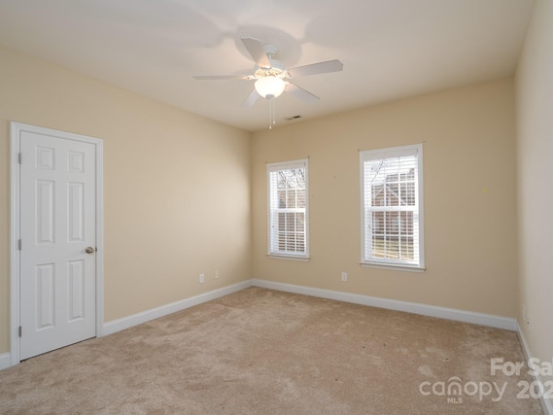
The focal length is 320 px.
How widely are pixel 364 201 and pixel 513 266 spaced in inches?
72.6

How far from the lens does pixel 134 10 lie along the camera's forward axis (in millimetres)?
2384

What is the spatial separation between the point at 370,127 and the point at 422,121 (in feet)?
2.18

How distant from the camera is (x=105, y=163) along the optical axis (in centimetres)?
360

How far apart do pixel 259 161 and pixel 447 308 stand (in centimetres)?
358

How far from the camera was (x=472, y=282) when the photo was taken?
3685mm

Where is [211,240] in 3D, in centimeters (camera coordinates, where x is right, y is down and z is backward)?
(-100, 51, -491)

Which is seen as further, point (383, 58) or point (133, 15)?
point (383, 58)

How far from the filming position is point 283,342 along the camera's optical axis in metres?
3.28

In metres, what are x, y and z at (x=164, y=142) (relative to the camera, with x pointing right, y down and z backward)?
(-1.48, -0.86, -4.23)

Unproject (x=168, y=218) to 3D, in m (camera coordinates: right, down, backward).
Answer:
(-1.45, 0.14, -4.28)

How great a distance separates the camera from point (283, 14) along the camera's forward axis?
2.42m

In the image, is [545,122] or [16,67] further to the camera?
[16,67]

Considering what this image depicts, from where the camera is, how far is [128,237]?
3822 mm

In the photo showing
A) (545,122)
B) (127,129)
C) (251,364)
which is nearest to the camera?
(545,122)

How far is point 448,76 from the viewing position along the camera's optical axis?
3.46m

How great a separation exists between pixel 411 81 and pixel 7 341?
4.77m

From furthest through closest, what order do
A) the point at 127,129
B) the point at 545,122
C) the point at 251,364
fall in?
the point at 127,129 → the point at 251,364 → the point at 545,122

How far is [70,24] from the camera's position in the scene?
2.56 m

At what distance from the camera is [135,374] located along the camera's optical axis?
2695mm

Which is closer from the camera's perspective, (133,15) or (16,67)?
(133,15)

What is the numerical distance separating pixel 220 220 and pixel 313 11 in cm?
337

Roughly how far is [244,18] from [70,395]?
3.19m
